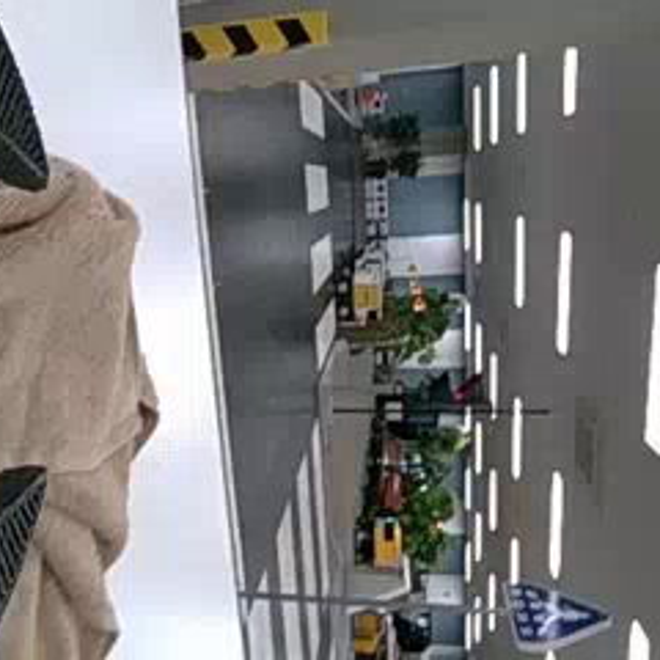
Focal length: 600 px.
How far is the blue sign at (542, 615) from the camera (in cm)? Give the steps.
Actual size ≈ 43.2 cm
Opposite edges: (513, 622), (591, 606)
Apparent size = √((591 - 513)² + (622 - 606)²) = 80 px
Distance from the camera = focal length × actual size / apparent size = 600 × 43.2 / 80 = 324.0 cm
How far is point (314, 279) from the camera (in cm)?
698.1
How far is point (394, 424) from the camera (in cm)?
1357.3
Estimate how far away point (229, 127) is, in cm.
375.4
